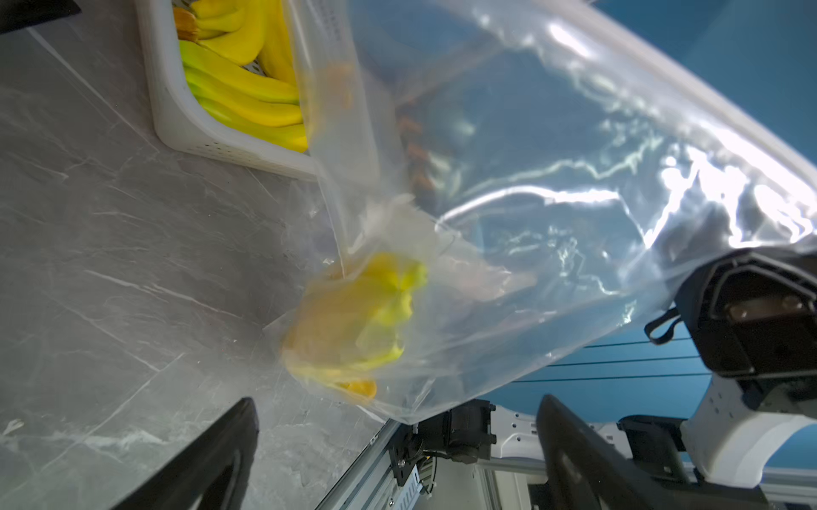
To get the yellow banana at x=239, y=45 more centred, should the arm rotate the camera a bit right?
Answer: no
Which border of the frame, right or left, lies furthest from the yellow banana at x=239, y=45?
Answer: right
